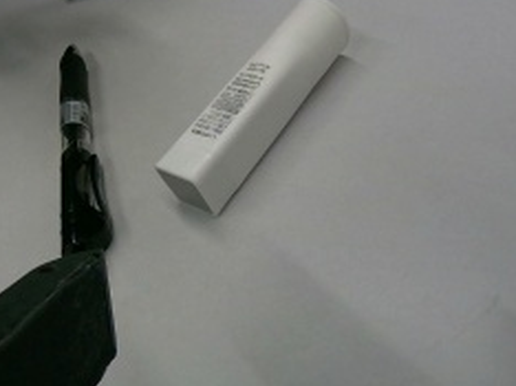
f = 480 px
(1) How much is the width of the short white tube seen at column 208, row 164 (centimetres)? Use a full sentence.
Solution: The true width of the short white tube seen at column 208, row 164 is 2.3cm.
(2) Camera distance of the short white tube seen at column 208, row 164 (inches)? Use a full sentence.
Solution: The depth of the short white tube seen at column 208, row 164 is 5.8in.
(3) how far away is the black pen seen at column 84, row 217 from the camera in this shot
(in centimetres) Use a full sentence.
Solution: The black pen seen at column 84, row 217 lies at roughly 16.2cm from the camera.
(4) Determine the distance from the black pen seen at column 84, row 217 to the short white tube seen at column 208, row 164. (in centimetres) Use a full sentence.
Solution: distance from the black pen seen at column 84, row 217 to the short white tube seen at column 208, row 164 is roughly 4.9cm
